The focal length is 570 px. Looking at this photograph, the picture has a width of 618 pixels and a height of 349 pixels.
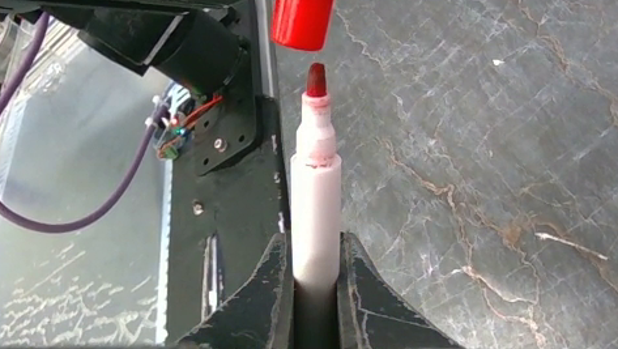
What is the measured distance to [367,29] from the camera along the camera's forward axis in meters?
0.408

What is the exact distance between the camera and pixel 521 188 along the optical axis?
0.279 m

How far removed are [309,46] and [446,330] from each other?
21.9 cm

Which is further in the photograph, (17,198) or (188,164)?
(17,198)

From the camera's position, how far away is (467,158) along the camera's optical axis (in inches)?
12.08

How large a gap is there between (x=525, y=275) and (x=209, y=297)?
0.218m

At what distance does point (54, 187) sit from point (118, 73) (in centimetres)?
14.9

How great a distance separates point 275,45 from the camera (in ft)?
1.581

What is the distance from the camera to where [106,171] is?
580 mm

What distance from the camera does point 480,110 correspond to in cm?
31.5

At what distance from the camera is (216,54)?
457mm

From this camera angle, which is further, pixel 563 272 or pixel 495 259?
pixel 495 259

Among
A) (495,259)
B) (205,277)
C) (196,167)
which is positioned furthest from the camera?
(196,167)

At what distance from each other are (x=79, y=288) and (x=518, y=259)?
1.323 ft

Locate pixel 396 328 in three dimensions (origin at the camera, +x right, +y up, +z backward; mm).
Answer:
(13, -23, -84)

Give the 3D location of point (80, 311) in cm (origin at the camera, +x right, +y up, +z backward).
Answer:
(-20.0, -12.0, -49.7)

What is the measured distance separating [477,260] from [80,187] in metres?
0.462

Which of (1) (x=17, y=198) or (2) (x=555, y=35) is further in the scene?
(1) (x=17, y=198)

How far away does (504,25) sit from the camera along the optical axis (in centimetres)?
32.8

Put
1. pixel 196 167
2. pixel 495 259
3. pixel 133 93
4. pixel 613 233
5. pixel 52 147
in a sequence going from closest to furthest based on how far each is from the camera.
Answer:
1. pixel 613 233
2. pixel 495 259
3. pixel 196 167
4. pixel 133 93
5. pixel 52 147

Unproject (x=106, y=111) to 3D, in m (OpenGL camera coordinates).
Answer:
(-0.227, 0.070, -0.642)

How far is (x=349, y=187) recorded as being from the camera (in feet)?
1.164
